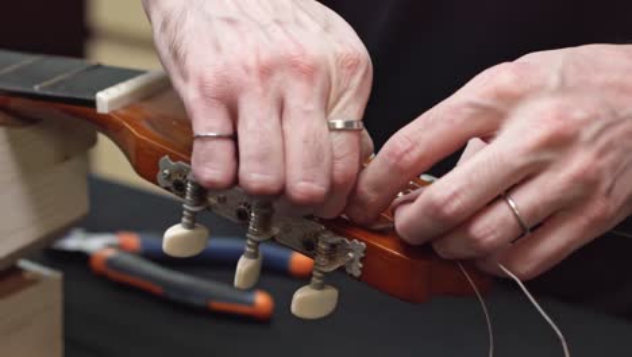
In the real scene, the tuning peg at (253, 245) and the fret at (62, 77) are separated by seven inches, point to point.
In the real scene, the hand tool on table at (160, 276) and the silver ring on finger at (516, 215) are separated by eleven inches, point to point.
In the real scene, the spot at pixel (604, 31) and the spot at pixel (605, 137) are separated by seven inches, point to point.
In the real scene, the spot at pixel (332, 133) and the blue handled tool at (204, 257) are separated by ten inches, point to point.
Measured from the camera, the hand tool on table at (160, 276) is thirty inches away.
